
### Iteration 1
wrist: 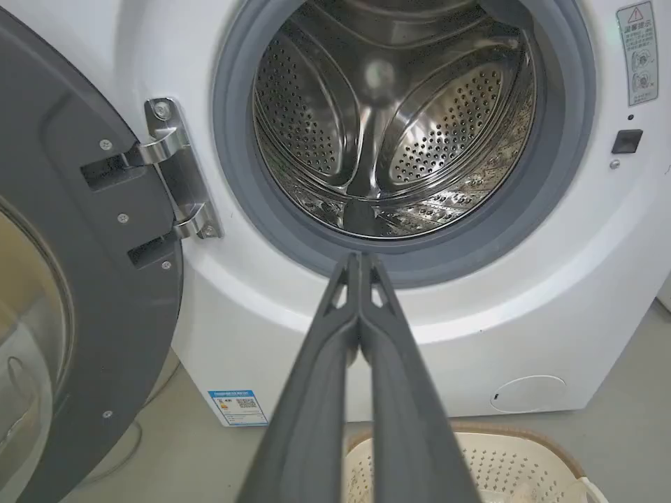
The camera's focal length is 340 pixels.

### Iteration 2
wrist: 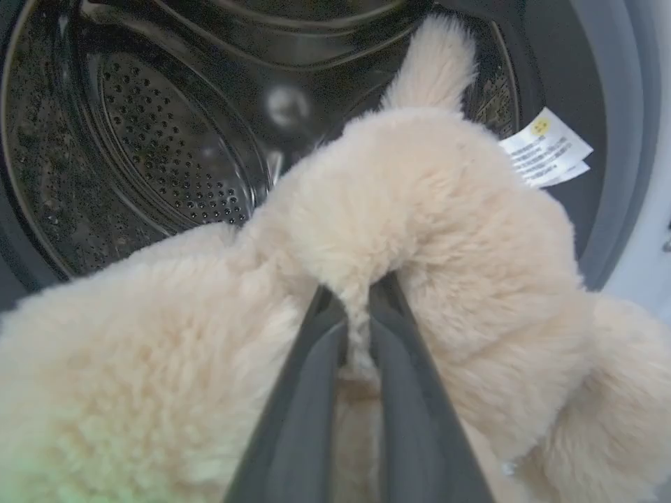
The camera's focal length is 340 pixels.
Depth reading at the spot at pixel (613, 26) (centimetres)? 10.8 cm
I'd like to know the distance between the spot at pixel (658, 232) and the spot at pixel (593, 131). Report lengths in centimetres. 7.1 cm
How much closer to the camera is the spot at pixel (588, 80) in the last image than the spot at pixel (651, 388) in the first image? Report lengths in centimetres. 42.7 cm
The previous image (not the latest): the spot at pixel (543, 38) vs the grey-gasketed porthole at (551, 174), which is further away the grey-gasketed porthole at (551, 174)
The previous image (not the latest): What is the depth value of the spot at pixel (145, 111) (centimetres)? 29.7 cm
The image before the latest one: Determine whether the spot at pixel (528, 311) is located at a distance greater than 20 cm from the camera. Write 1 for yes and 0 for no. 1
